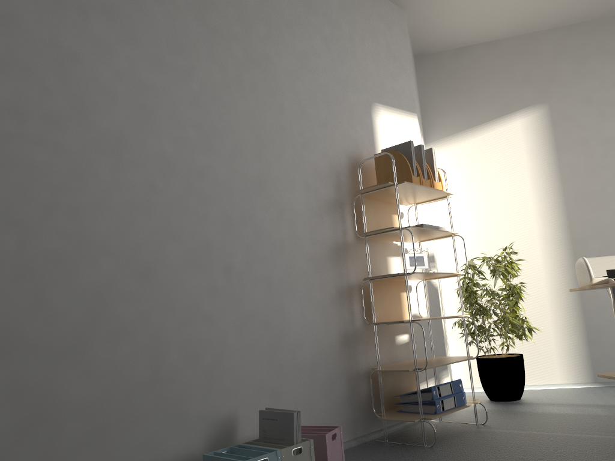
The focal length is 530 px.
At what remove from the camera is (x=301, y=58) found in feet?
10.2

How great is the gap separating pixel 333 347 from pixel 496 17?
3.13 metres

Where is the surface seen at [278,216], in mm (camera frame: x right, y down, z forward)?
(-150, -69, 2739)

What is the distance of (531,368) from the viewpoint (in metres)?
4.27

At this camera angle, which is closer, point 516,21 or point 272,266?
point 272,266

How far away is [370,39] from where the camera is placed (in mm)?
3703

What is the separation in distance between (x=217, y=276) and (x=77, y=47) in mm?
1093

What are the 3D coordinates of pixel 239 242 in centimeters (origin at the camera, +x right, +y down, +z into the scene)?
(-32, 6, 252)

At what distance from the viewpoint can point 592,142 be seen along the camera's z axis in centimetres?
437

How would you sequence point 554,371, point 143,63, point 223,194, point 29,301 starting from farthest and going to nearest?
point 554,371, point 223,194, point 143,63, point 29,301

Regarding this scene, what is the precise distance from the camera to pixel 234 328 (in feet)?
7.90

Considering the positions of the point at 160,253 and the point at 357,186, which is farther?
the point at 357,186

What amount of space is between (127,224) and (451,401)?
195 cm

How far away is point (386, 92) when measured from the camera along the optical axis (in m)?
3.74

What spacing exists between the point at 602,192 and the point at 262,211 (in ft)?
10.1

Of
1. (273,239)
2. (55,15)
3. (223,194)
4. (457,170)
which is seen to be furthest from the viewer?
(457,170)

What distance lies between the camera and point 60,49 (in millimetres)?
2037

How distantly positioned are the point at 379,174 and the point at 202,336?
4.95ft

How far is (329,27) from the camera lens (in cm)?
337

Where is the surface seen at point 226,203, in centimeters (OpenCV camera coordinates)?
(-38, -13, 250)

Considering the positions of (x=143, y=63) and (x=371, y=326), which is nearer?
(x=143, y=63)

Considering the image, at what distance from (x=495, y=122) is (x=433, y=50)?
0.87 meters

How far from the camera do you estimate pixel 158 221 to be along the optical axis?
7.28 feet
